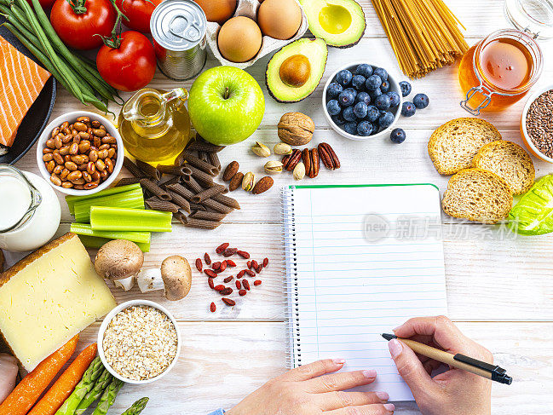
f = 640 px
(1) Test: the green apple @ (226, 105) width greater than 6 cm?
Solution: yes
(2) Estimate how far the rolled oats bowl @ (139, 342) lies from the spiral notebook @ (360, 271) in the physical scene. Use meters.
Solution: Somewhere around 0.223 m.
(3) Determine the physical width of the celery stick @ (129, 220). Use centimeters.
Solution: About 2.1 cm across.
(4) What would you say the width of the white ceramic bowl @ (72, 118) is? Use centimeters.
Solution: 8.0 cm
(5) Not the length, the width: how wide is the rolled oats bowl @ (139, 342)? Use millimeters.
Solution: My estimate is 79 mm.
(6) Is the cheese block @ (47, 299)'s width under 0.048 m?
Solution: no
